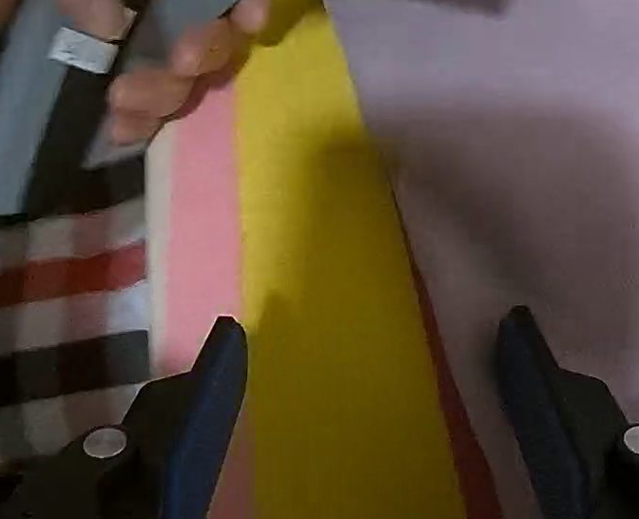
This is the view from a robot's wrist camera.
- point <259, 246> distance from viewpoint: 159mm
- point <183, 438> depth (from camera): 86mm
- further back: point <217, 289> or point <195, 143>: point <195, 143>
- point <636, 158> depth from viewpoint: 140mm
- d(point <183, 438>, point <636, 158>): 131mm
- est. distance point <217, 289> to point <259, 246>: 16mm
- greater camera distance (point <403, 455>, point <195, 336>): point <195, 336>
